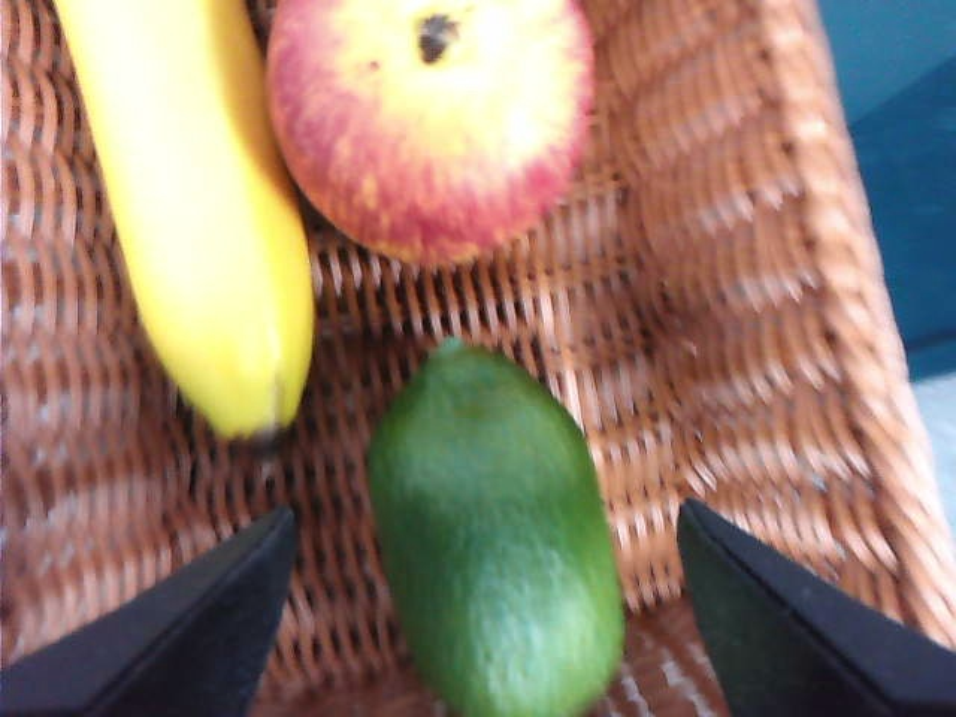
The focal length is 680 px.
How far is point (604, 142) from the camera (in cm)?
19.8
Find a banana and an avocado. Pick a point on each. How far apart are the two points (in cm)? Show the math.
Banana: pixel (196, 209), depth ≈ 14.6 cm
Avocado: pixel (496, 539), depth ≈ 13.3 cm
Offset across the image ≈ 9.3 cm
Depth offset = 14.6 - 13.3 = 1.3 cm
Straight-line distance = √(offset across the image² + depth offset²) = √(9.3² + 1.3²) = 9.4 cm
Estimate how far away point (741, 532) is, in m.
0.107
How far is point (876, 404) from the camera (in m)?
0.141
